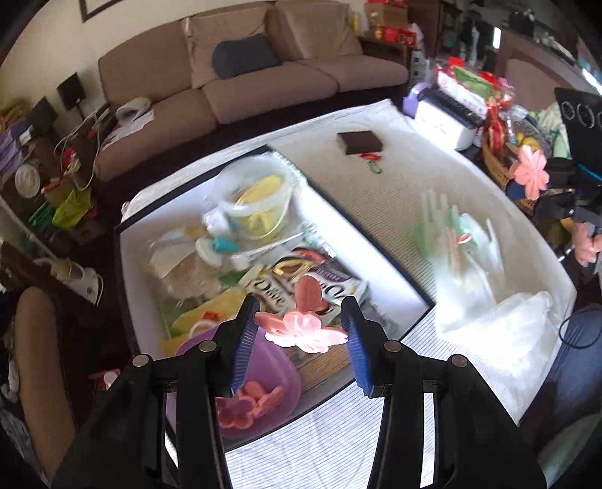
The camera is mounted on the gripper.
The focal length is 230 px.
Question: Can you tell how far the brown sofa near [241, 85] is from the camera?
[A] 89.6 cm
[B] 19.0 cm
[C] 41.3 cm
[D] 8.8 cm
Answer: [A] 89.6 cm

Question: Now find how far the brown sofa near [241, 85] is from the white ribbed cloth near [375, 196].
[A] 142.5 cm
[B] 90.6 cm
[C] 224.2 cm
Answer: [B] 90.6 cm

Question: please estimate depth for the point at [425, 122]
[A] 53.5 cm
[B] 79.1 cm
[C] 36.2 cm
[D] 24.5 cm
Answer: [A] 53.5 cm

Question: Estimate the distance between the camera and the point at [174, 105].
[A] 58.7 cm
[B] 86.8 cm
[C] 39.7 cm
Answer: [B] 86.8 cm

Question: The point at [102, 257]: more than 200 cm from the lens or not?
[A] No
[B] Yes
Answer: [A] No

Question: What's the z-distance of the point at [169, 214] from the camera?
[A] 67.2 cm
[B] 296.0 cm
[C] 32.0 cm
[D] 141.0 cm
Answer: [C] 32.0 cm

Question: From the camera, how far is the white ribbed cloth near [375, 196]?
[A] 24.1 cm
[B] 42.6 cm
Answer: [B] 42.6 cm

